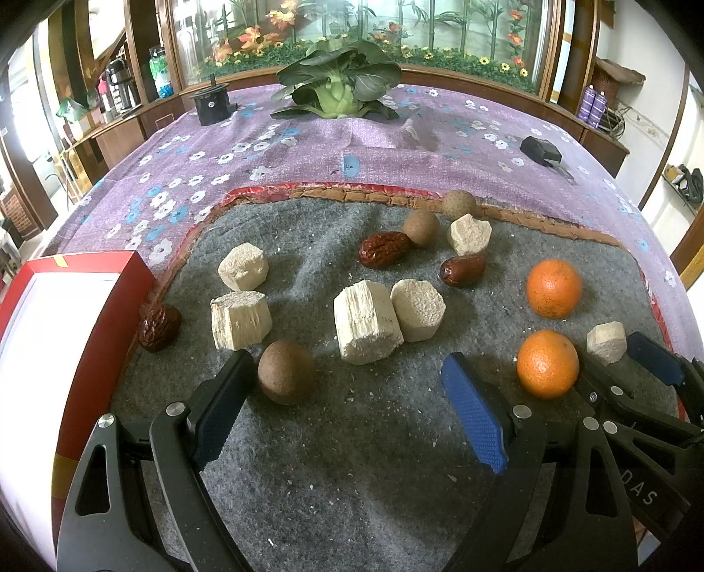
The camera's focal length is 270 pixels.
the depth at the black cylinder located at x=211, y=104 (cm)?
32.4

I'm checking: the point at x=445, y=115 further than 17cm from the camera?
yes

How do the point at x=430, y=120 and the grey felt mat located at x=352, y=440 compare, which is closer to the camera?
grey felt mat located at x=352, y=440

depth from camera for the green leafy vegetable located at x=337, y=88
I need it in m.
0.264

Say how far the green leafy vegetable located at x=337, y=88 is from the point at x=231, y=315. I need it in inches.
11.8

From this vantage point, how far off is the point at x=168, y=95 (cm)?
86.7

